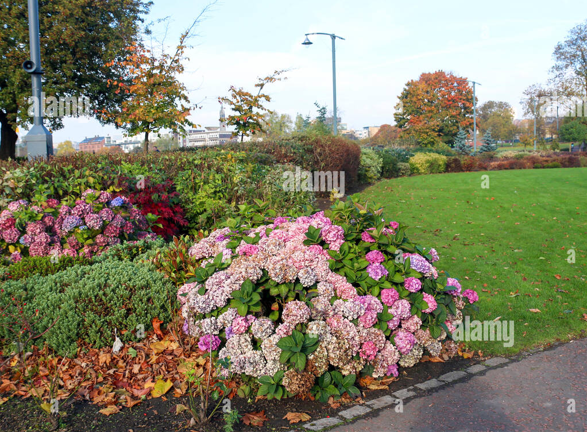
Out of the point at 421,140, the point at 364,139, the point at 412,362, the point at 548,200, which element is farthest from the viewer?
the point at 364,139

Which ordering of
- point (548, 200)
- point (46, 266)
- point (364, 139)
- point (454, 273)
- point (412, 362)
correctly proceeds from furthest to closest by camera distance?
point (364, 139) > point (548, 200) > point (454, 273) > point (46, 266) > point (412, 362)

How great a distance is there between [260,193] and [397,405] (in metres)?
5.36

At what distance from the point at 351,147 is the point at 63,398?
12439 mm

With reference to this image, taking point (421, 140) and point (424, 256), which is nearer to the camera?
point (424, 256)

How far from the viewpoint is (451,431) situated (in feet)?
10.0

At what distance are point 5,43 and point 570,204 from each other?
20301 mm

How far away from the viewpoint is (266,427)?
317 cm

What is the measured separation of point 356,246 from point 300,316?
0.99m

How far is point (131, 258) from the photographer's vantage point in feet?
17.9

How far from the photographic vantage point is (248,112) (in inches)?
521

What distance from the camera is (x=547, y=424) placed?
121 inches

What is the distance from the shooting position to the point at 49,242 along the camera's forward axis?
5.44 meters

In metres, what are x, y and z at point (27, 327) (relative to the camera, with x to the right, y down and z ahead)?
(-2.18, 0.92, 3.85)

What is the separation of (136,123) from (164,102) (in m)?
1.64

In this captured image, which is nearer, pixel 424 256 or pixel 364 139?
pixel 424 256

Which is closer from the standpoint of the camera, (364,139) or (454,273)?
(454,273)

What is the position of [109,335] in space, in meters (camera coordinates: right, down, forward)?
(-1.61, 1.05, 4.08)

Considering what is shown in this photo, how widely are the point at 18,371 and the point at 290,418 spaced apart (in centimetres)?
231

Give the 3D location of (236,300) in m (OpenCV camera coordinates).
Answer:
(-0.44, 0.66, 3.60)

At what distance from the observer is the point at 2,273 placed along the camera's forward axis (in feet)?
15.3

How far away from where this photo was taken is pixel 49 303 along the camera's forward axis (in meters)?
4.12

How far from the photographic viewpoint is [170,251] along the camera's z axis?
487 cm
